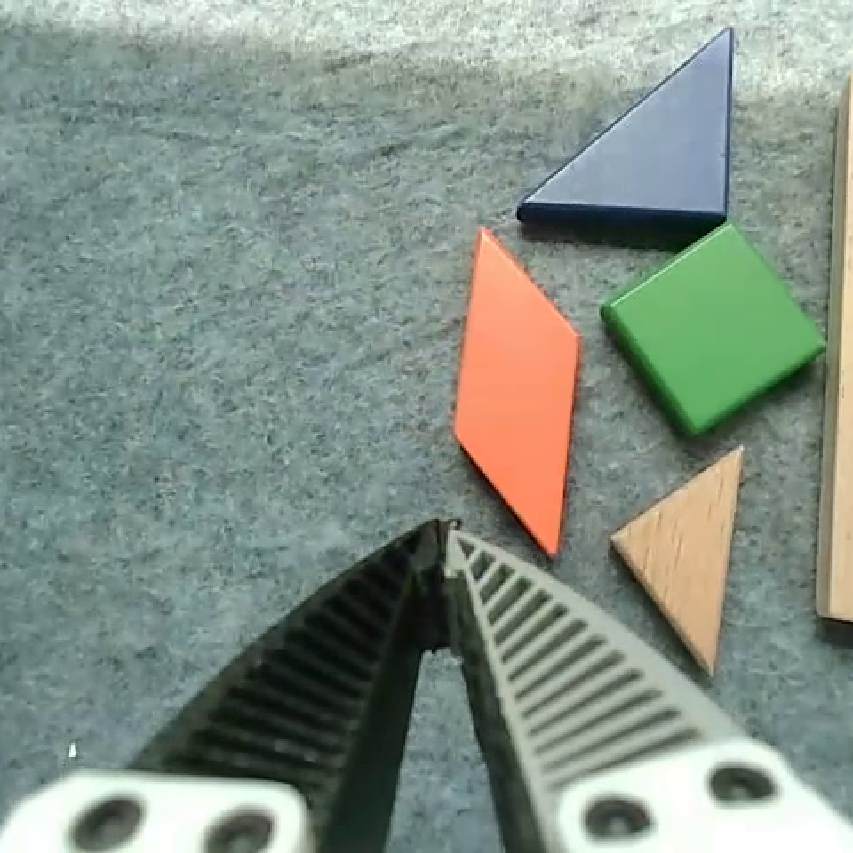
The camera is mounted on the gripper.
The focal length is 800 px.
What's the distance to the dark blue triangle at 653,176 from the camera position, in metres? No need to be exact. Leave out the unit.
0.18
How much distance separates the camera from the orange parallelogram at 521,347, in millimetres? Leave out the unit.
175
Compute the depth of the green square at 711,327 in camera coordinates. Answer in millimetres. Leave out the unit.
174
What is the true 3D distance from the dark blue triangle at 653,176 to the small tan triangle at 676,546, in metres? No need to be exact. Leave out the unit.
0.08
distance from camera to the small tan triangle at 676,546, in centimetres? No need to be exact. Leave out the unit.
17
